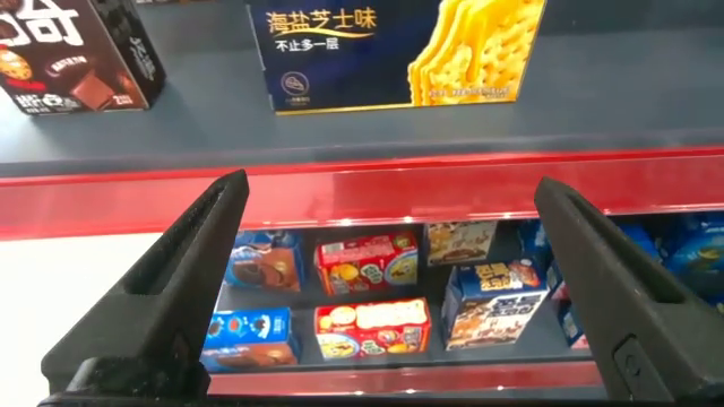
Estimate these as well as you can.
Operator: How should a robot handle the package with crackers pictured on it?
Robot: Grip it gently to avoid crushing it.
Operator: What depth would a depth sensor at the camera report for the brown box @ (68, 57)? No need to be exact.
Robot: 223 mm.
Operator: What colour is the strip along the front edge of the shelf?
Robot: The strip along the shelf's front edge is red.
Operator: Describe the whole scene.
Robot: A gripper with two dark fingers is in front of store-style shelves stocked with packaged snacks. Larger boxes stand on the upper shelf, while smaller colourful packages sit on the level below. A bright white area is visible at the left.
